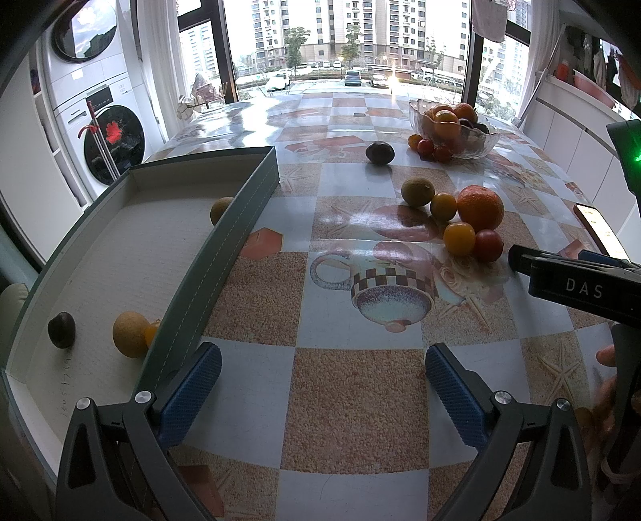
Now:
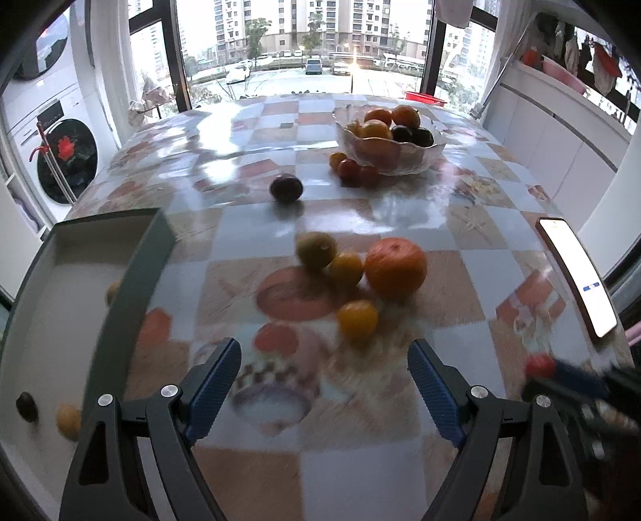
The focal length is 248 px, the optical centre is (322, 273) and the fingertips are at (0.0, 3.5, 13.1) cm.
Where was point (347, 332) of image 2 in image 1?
[453, 247]
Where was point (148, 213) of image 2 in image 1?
[257, 151]
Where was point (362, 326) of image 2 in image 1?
[467, 239]
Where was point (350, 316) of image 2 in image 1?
[458, 229]
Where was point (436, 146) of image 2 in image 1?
[494, 135]
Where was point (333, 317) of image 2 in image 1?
[437, 240]
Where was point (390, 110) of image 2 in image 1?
[452, 107]
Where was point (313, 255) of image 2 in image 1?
[417, 193]
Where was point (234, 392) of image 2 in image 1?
[357, 293]
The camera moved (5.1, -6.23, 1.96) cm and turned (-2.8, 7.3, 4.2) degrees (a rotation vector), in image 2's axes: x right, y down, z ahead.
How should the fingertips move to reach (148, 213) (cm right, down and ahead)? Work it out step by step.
In image 1: (257, 151)
Lens distortion: noticeable, but triangulation still works here
With the camera's turn undone = (257, 151) rotated by (2.8, -7.3, -4.2) degrees = (210, 136)
Disparity in y = 136 - 213 = -77 px
Pixels from centre = 136 - 273 = -137 px
Depth = (focal length * move down - pixels from centre * move ahead) / disparity = (248 * (-6.23) - (-137) * 1.96) / (-77) = (-1545.04 - (-268.52)) / (-77) = -1276.52 / (-77) = 16.6 cm
Right of the camera ~ -14.6 cm
Down from the camera ~ -5.1 cm
From the fingertips = (right, down, depth) - fingertips = (-14.6, -5.1, 16.6) - (0.0, 3.5, 13.1) = (-14.6, -8.6, 3.5) cm
If I closed now, would that point be between the fingertips? no
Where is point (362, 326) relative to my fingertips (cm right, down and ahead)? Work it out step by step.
In image 1: (467, 239)
Lens distortion: too large to triangulate
Depth ~ 12.7 cm
Right of the camera = (x - centre x) * depth / focal length = (362 - 322) * 12.7 / 248 = 2.0 cm
Down from the camera = (y - centre y) * depth / focal length = (326 - 273) * 12.7 / 248 = 2.7 cm
From the fingertips = (right, down, depth) - fingertips = (2.0, 2.7, 12.7) - (0.0, 3.5, 13.1) = (2.0, -0.8, -0.4) cm
If I closed now, would that point be between the fingertips? maybe
